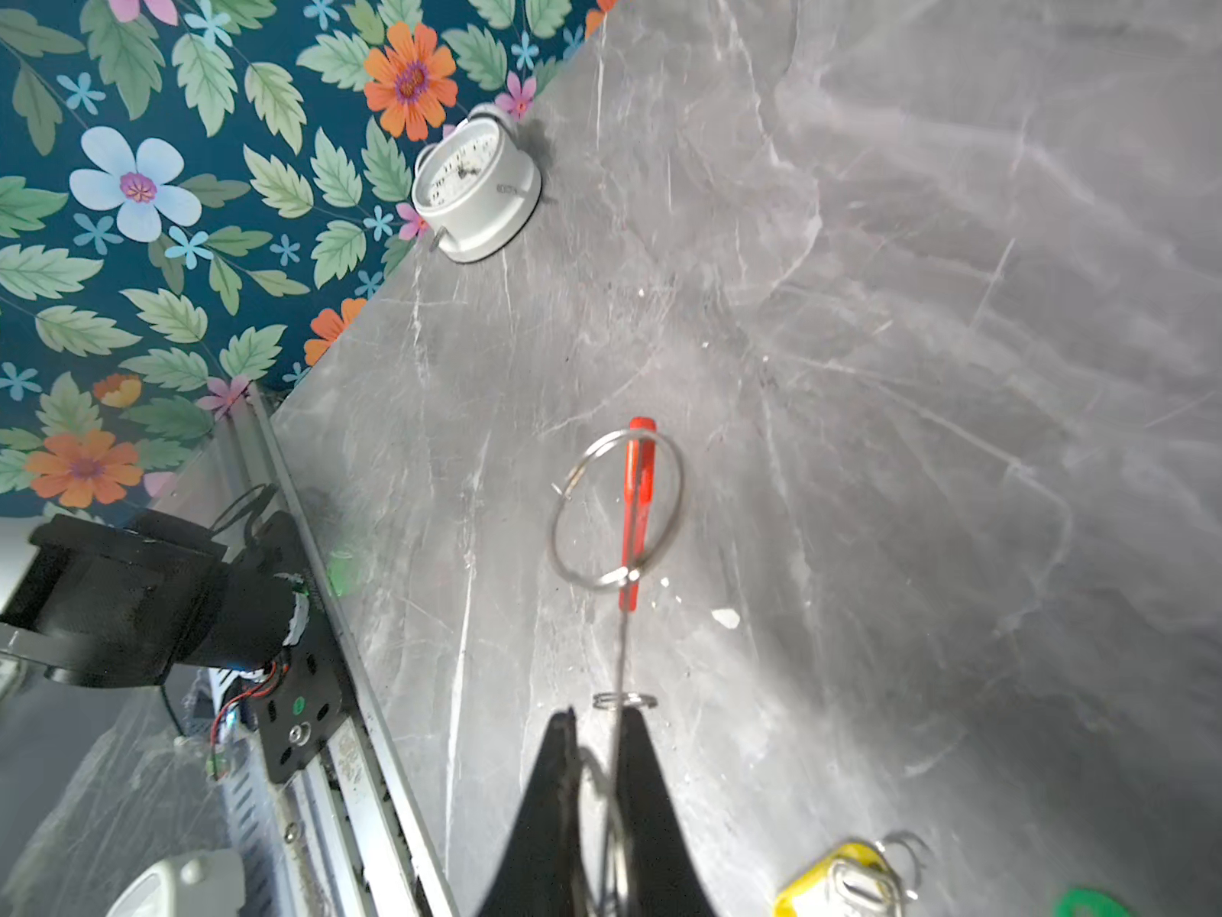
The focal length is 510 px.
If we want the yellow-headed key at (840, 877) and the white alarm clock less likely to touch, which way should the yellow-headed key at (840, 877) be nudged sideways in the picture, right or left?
right

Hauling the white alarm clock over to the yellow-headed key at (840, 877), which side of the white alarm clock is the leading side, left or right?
right

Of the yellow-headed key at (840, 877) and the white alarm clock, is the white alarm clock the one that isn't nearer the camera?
yes

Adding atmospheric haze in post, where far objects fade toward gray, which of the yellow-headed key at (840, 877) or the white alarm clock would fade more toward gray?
the white alarm clock

